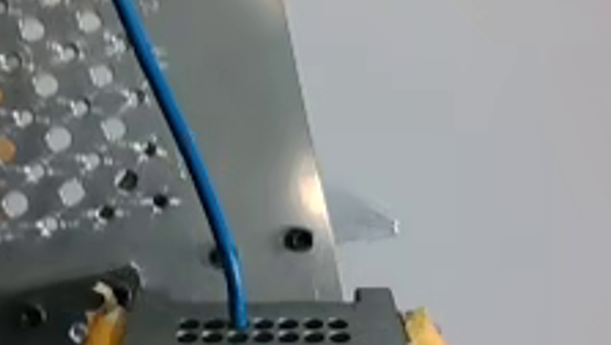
[request] Depth comparison between the point at column 510, row 12 and the point at column 193, row 288: which is farther?
[reply] The point at column 510, row 12
[request] Depth comparison between the point at column 45, row 121 and the point at column 417, row 110: which is farther?
[reply] The point at column 417, row 110
[request] Next, the distance between the point at column 510, row 12 and the point at column 45, row 121.
[reply] About 0.201 meters
[request] So how far away from us is the point at column 552, row 308 in this picture?
[reply] About 0.375 meters
[request] What depth does the camera see the point at column 412, row 23 at?
[reply] About 0.353 meters
